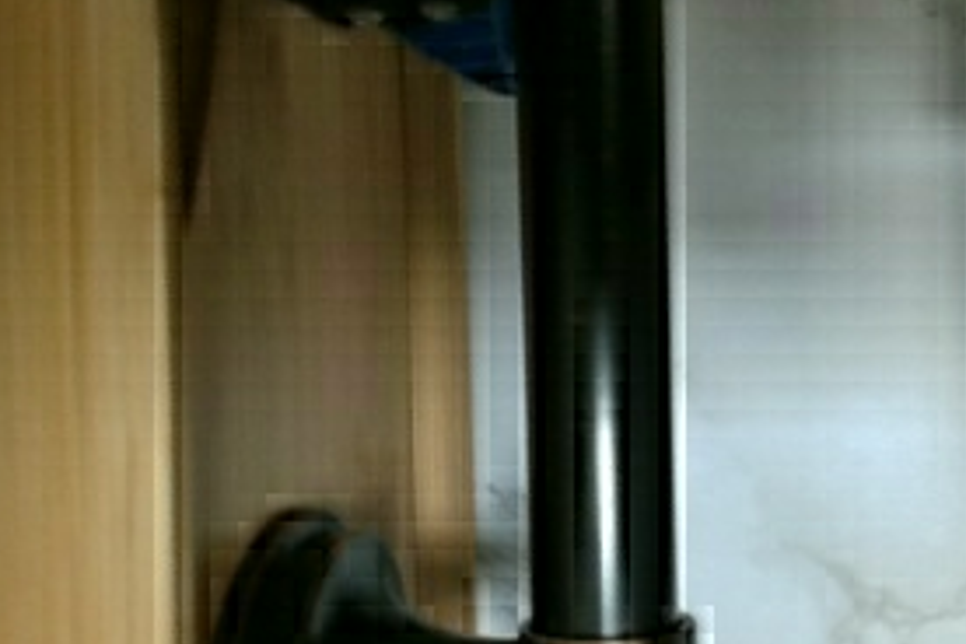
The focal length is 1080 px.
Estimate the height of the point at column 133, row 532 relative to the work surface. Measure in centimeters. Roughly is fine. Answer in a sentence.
It's 13 centimetres up.

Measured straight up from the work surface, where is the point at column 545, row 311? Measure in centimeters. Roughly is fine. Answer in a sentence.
Its height is 9 centimetres.

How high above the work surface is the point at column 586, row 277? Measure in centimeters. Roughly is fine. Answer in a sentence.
Its height is 9 centimetres.

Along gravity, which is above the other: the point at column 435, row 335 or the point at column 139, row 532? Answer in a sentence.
The point at column 139, row 532 is higher.

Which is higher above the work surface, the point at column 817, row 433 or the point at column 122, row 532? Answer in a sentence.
It's the point at column 122, row 532.

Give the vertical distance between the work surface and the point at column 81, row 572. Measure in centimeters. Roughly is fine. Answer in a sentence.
It's 13 centimetres up.

